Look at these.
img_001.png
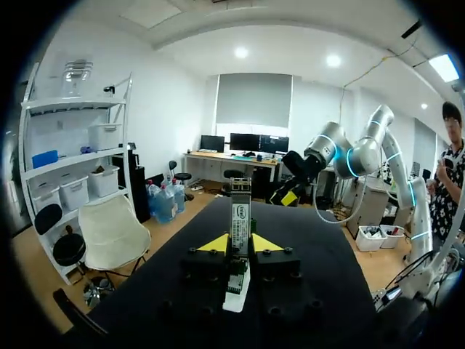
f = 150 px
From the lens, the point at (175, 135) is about 9ft away.
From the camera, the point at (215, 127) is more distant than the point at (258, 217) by 9ft.
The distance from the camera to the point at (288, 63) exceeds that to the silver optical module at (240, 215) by 6ft.
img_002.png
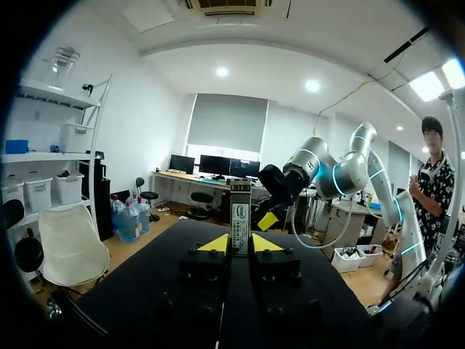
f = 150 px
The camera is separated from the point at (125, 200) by 6ft.
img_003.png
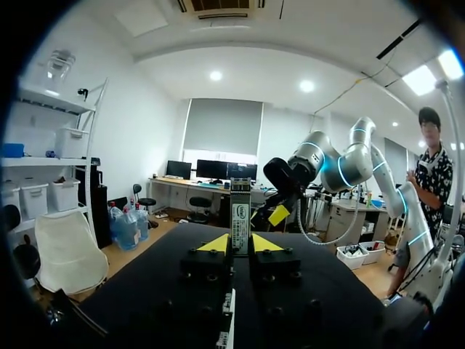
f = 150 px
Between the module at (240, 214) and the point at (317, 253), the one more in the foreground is the module at (240, 214).
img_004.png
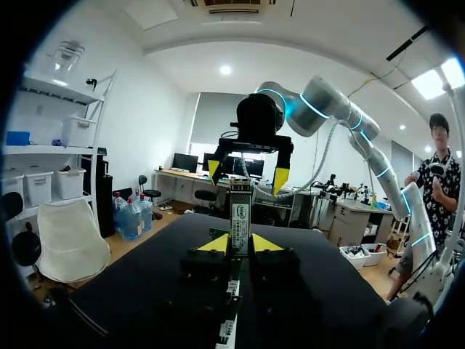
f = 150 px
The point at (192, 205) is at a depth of 11ft.
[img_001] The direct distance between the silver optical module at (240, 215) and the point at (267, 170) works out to 8ft.
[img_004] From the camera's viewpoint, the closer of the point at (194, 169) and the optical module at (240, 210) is the optical module at (240, 210).
